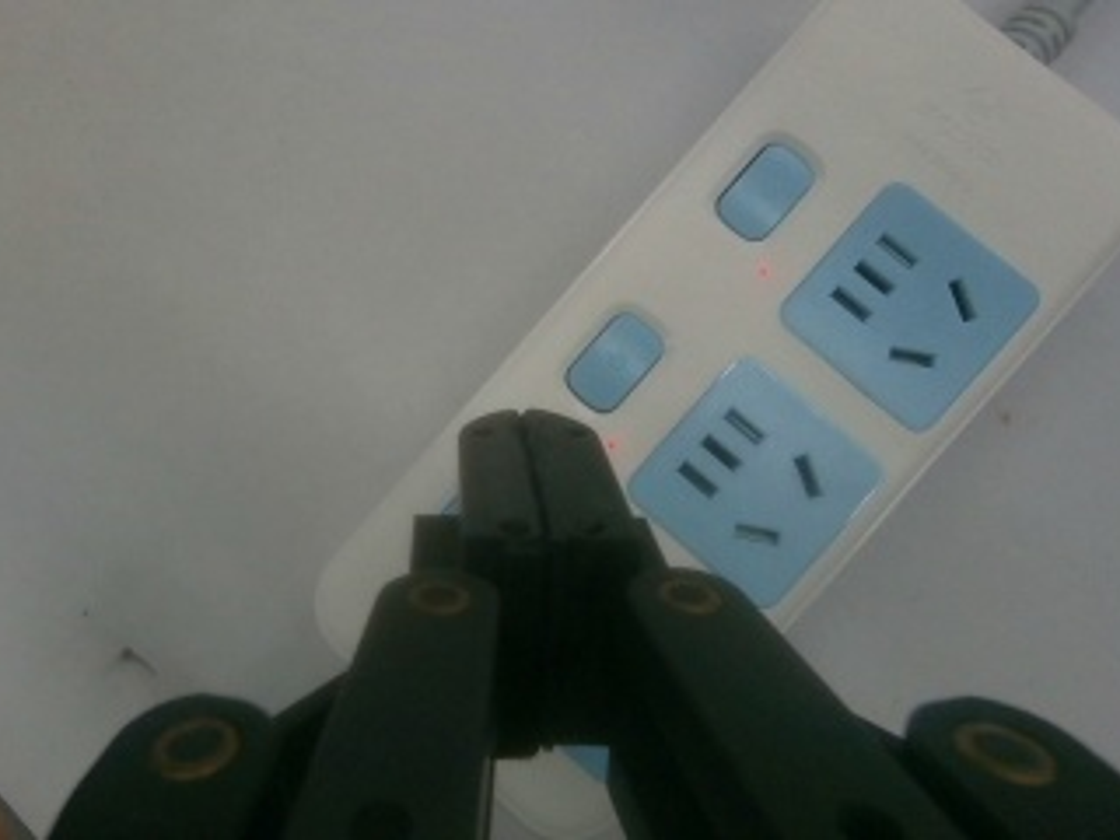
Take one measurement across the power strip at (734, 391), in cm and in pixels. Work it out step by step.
Actual size: about 6.8 cm
Edges: (592, 266), (878, 519)
Apparent size = sqrt((878 - 592)^2 + (519 - 266)^2) = 382 px
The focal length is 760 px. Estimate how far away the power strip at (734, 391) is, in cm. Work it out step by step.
Distance from the camera = focal length * actual size / apparent size = 760 * 6.8 / 382 = 13.5 cm
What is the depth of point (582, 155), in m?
0.171
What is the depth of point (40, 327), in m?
0.179
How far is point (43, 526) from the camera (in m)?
0.177
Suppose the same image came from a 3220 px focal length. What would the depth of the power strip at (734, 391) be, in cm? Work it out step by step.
Distance from the camera = focal length * actual size / apparent size = 3220 * 6.8 / 382 = 57.3 cm
